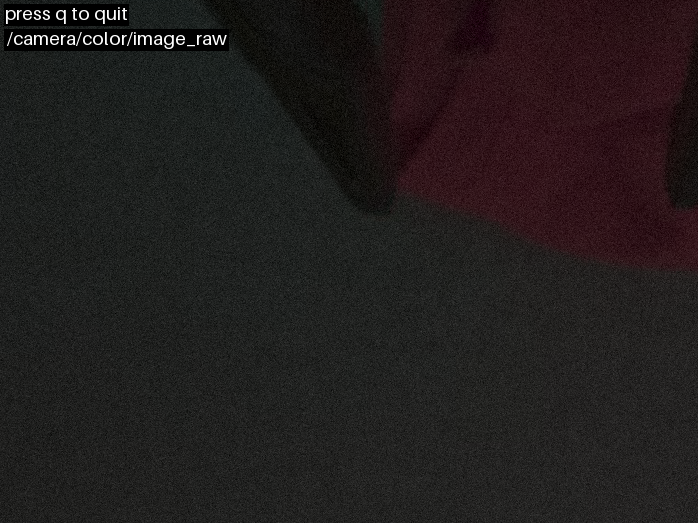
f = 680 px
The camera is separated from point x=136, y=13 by 0.15 m.
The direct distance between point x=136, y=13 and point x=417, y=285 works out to 0.08 m.
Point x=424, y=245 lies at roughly 0.16 m from the camera.
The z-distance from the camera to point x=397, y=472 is 0.19 m.
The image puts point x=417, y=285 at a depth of 0.17 m.
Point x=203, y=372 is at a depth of 0.18 m.
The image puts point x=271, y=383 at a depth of 0.18 m.
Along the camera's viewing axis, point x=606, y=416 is 0.18 m out.
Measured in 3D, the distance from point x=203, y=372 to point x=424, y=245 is 0.06 m.
